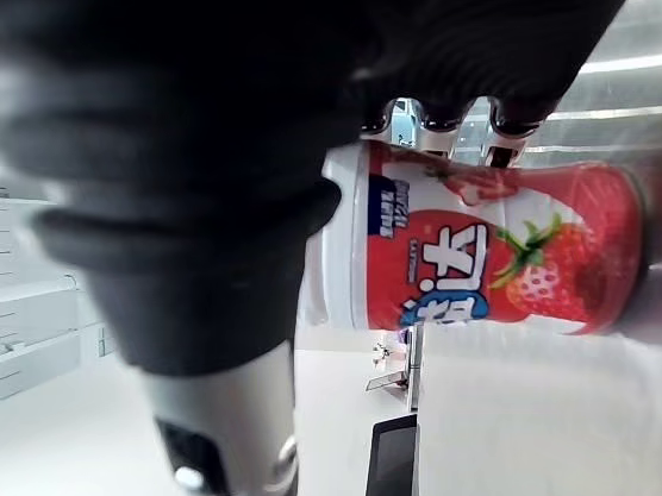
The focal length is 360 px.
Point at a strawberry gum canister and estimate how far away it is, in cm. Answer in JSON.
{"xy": [432, 238], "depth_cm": 9.8}
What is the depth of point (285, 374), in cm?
7.0
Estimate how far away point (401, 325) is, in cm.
11.4
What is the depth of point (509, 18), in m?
0.062
